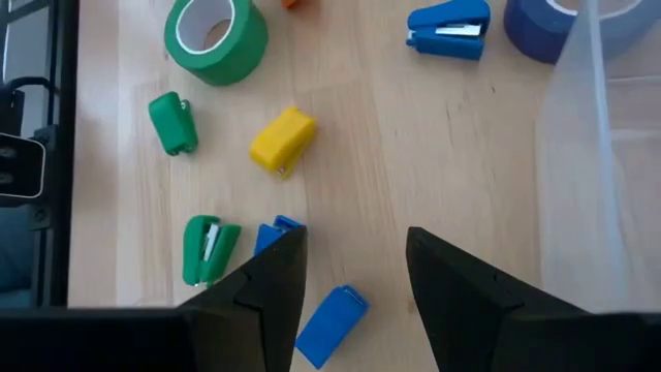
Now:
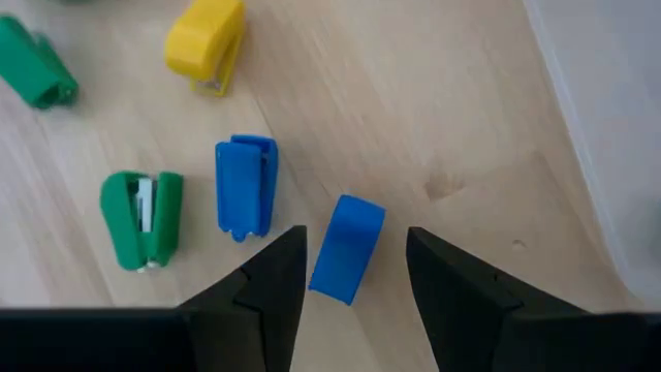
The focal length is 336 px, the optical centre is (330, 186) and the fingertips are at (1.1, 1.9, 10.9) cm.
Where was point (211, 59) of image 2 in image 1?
[279, 158]
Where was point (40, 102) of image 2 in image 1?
[172, 151]
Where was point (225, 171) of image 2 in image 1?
[261, 243]
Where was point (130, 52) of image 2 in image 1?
[236, 129]
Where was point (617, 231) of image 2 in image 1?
out of view
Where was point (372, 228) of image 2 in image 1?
[354, 315]
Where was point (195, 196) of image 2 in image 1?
[245, 244]
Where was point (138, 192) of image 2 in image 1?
[208, 233]
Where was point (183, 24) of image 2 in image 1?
[269, 129]
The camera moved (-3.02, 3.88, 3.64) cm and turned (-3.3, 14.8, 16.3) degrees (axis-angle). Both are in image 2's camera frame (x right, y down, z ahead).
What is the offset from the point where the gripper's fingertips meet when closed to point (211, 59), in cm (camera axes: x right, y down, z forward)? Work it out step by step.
Match in image 1: (279, 158)
Lens distortion: small
With the camera's turn undone = (279, 158) rotated by (3.3, -14.8, -16.3) degrees = (176, 165)
Parallax in y = 165 - 59 = 106 px
Pixels from centre = 165 - 186 = -21 px
Depth = (focal length * move down - pixels from centre * move ahead) / parallax = (336 * 3.88 - (-21) * 3.64) / 106 = (1303.68 - (-76.44)) / 106 = 1380.12 / 106 = 13.0 cm
Right of the camera = (x - centre x) * depth / focal length = (211 - 330) * 13.0 / 336 = -4.6 cm
Down from the camera = (y - centre y) * depth / focal length = (59 - 186) * 13.0 / 336 = -4.9 cm
Offset = (right, down, depth) - fingertips = (-4.6, -4.9, 13.0) - (1.1, 1.9, 10.9) = (-5.7, -6.8, 2.1) cm
Between the fingers? no
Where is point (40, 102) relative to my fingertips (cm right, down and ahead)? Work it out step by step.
Match in image 1: (172, 151)
Lens distortion: small
With the camera's turn undone = (172, 151) rotated by (3.3, -14.8, -16.3) degrees = (41, 192)
Parallax in y = 192 - 102 = 90 px
Pixels from centre = 192 - 186 = 6 px
Depth = (focal length * move down - pixels from centre * move ahead) / parallax = (336 * 3.88 - 6 * 3.64) / 90 = (1303.68 - 21.84) / 90 = 1281.84 / 90 = 14.2 cm
Right of the camera ≈ -12.4 cm
Down from the camera ≈ -3.6 cm
Offset = (right, down, depth) - fingertips = (-12.4, -3.6, 14.2) - (1.1, 1.9, 10.9) = (-13.5, -5.5, 3.3) cm
Between the fingers? no
